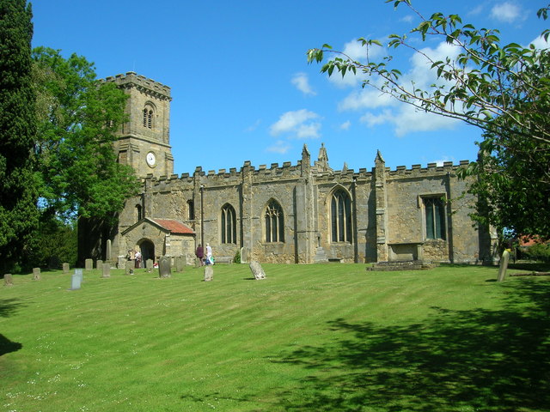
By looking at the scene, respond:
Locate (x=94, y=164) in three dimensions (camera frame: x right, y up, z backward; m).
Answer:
(-13.56, 3.14, -37.78)

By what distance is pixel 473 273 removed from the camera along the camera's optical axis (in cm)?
2045

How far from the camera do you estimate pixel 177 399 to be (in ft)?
27.3

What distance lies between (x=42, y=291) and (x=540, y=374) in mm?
21017

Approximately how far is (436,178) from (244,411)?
94.9 ft

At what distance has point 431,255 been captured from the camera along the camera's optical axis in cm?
3331

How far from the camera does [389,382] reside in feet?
25.9

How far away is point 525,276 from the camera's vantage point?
17844mm

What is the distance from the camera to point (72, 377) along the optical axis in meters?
10.5

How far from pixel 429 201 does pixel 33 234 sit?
26.3 m

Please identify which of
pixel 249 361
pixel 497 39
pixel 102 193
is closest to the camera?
pixel 497 39

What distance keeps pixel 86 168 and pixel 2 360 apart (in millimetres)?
25194

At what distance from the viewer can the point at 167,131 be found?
169 feet

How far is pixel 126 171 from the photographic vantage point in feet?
135

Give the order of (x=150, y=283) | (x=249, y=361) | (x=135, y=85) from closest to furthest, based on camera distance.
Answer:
(x=249, y=361) → (x=150, y=283) → (x=135, y=85)

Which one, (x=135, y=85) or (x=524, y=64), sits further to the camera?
(x=135, y=85)

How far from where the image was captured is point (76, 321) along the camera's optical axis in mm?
15312

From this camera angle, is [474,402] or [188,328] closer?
[474,402]

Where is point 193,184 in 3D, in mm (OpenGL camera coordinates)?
(-6826, 1770, -42156)

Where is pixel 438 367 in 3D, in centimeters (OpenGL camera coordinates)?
(275, -272, -841)

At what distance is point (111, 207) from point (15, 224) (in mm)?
26599

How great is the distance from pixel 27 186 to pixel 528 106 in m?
11.6

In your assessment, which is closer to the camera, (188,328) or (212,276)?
(188,328)
